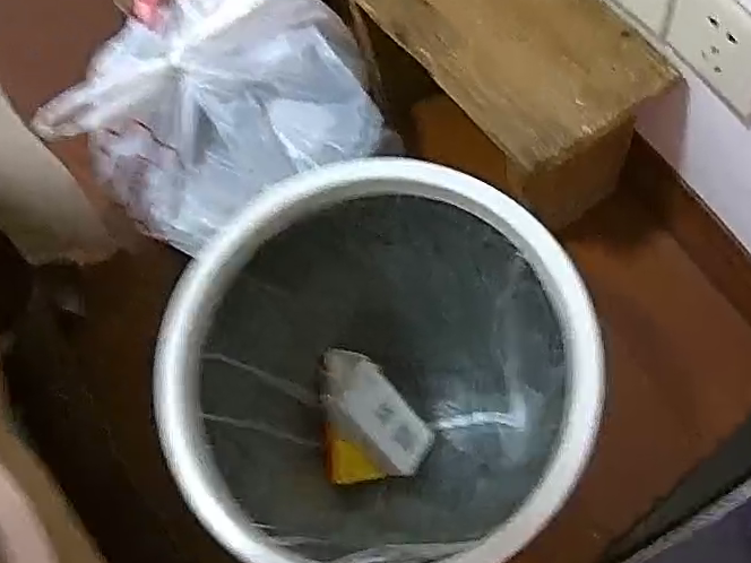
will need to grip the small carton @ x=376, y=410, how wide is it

About 7.6 cm, judging by the image.

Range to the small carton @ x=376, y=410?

Estimated at 58.0 cm.

